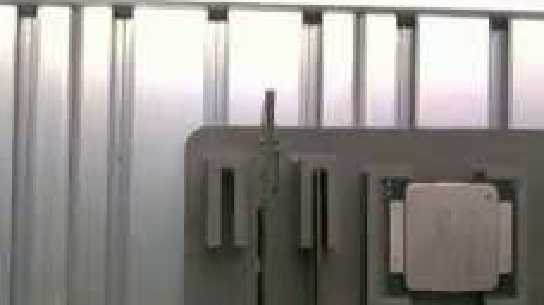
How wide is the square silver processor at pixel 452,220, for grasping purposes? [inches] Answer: 1.7
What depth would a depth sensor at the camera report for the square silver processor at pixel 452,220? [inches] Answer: 14.7
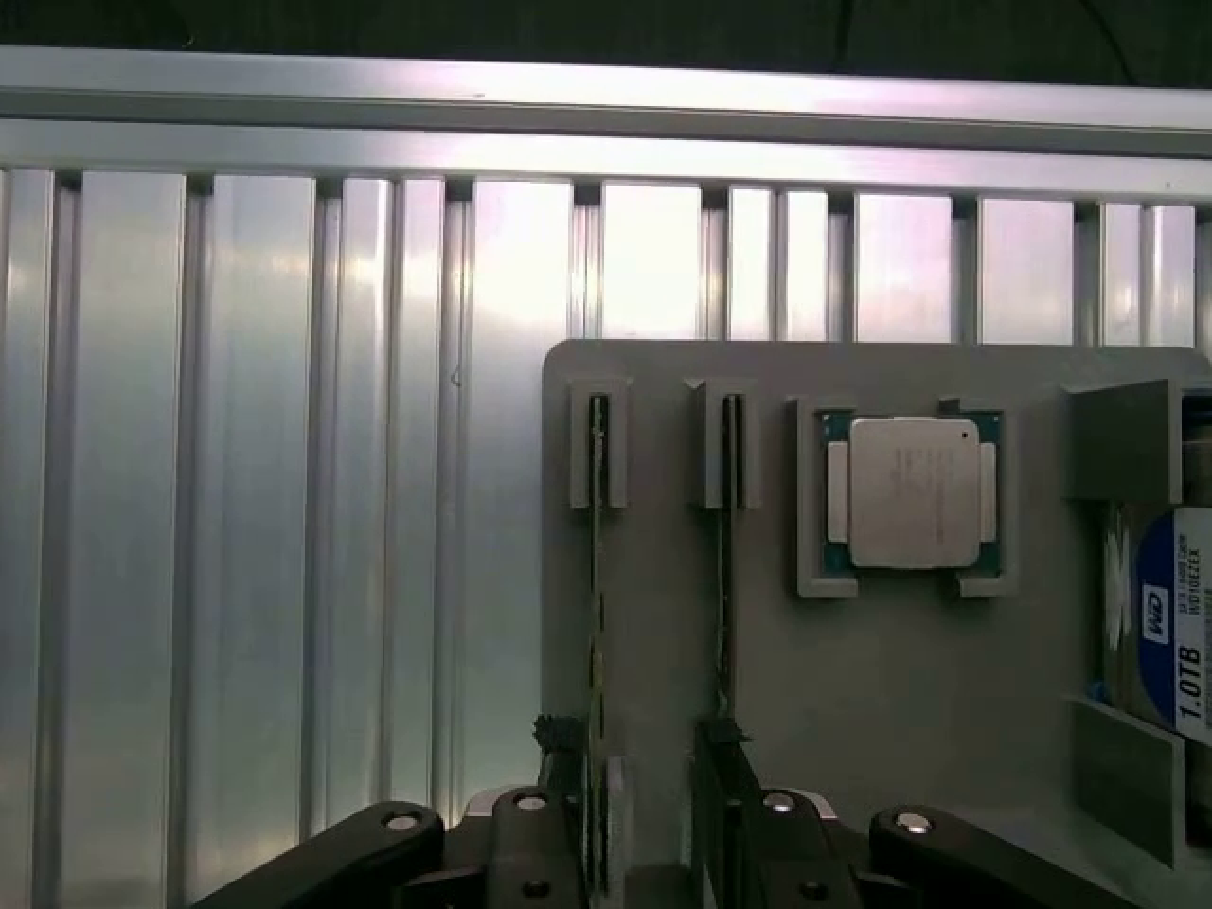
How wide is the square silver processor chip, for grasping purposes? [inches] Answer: 1.5
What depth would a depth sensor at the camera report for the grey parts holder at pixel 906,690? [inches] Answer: 8.8
